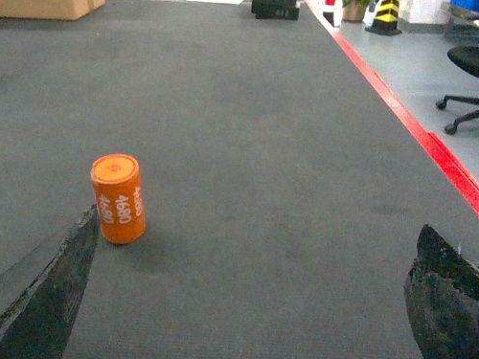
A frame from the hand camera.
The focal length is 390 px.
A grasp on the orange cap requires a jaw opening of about 0.043 meters.
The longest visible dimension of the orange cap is 0.090 meters.
